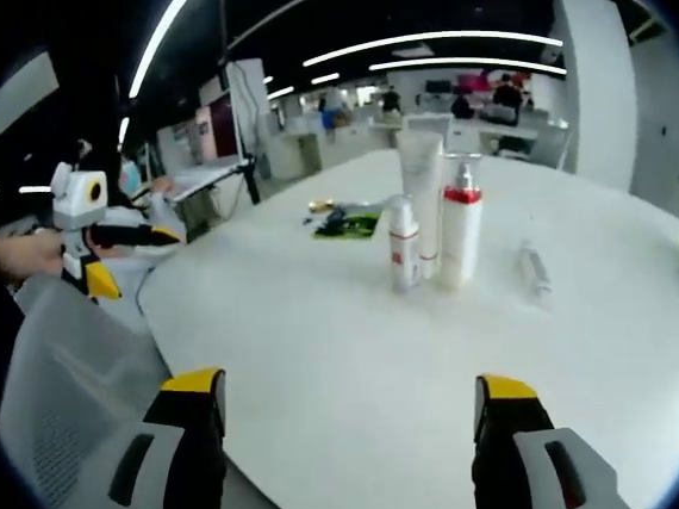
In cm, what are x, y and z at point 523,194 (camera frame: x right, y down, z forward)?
(46.9, -15.6, 50.8)

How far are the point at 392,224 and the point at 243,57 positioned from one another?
17.591 ft

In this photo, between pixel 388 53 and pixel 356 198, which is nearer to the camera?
pixel 356 198

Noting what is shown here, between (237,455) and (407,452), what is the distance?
5.86 inches

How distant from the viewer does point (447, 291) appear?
0.971ft

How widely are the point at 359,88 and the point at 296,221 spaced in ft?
16.32

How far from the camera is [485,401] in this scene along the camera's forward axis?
0.07 metres

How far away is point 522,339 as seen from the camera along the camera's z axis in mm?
208

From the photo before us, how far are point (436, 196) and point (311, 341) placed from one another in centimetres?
21.3

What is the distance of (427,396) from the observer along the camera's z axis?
18.9cm

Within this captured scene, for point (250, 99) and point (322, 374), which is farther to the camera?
point (250, 99)

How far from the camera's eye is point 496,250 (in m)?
0.34

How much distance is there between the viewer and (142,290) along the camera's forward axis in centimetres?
43.6

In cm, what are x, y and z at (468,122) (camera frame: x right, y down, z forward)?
(146.6, -152.3, 232.4)

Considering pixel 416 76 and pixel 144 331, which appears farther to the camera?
pixel 416 76

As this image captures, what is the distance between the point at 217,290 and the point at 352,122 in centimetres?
307.4

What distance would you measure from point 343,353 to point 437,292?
0.459ft

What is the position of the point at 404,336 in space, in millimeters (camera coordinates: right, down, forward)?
(69, 87, 253)

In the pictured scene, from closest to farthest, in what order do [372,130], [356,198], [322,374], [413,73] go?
1. [322,374]
2. [356,198]
3. [372,130]
4. [413,73]

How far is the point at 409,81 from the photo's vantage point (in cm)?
391.0

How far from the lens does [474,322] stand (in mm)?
246

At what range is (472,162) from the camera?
216 mm

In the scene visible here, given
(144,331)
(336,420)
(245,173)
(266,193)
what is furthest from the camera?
(266,193)
